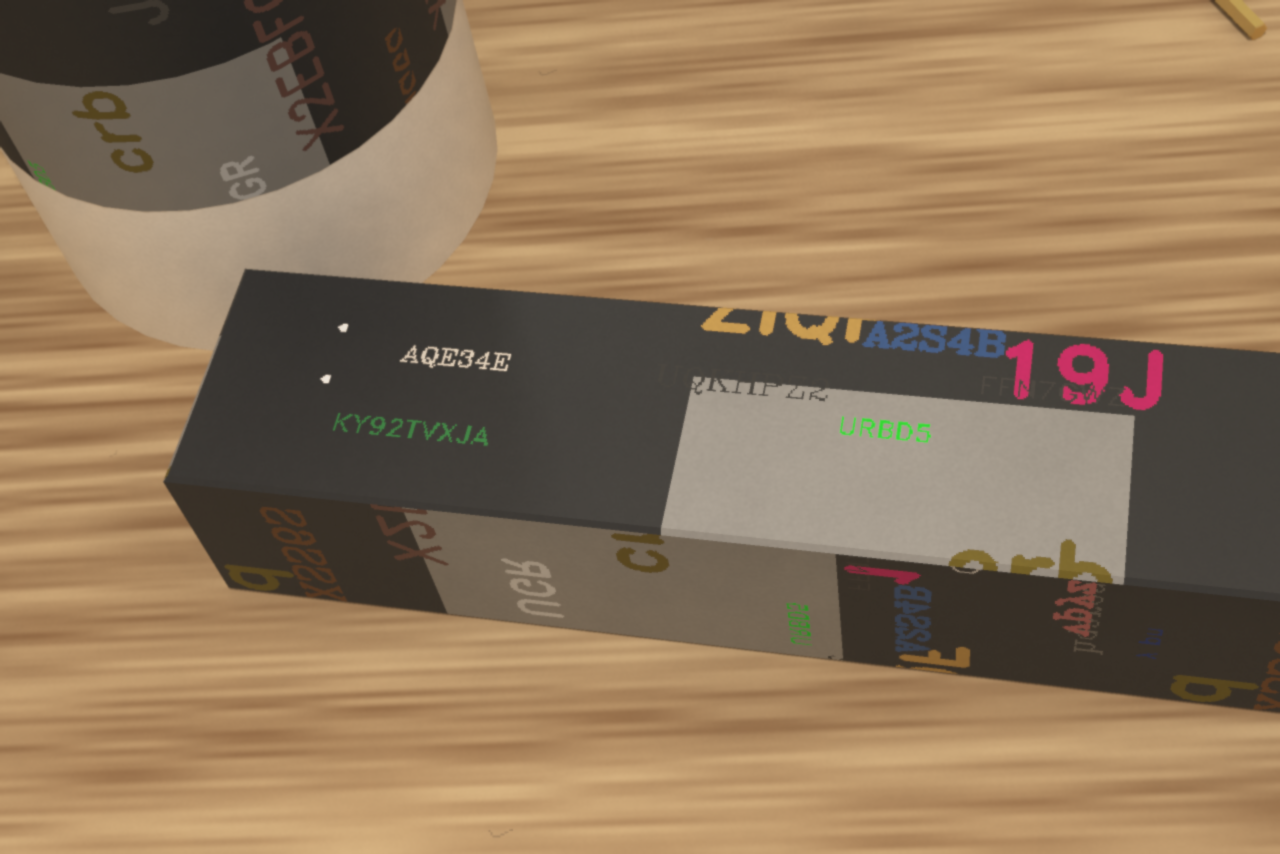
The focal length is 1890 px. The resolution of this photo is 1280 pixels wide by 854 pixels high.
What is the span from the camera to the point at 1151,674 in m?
0.28

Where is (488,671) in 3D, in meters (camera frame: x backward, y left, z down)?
(-0.306, 0.025, 0.040)

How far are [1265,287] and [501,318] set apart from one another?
5.29 inches

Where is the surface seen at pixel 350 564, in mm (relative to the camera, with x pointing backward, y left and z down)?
(-304, 47, 22)

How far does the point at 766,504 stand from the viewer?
27.6cm

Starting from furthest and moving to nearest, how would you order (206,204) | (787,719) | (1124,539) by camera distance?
(206,204), (787,719), (1124,539)

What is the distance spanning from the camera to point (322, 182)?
1.049 ft

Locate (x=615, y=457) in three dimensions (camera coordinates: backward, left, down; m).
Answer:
(-0.284, 0.004, 0.005)

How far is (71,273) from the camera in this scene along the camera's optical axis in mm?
365

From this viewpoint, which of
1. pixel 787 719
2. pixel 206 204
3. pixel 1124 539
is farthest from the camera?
pixel 206 204

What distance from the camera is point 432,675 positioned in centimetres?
30.7

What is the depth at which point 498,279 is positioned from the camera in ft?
1.15

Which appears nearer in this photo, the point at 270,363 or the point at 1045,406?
the point at 1045,406

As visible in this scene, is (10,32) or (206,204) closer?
(10,32)

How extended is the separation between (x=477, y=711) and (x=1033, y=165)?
14.5 cm

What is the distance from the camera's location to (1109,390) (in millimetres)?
280

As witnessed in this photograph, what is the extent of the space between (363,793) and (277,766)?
0.01 m

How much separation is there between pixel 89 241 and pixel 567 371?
0.318ft

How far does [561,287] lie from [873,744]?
0.351ft

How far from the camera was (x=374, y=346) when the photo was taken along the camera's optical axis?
301 mm

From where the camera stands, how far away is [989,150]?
1.163 ft

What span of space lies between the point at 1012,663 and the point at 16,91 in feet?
0.59

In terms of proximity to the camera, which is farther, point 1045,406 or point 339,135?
point 339,135
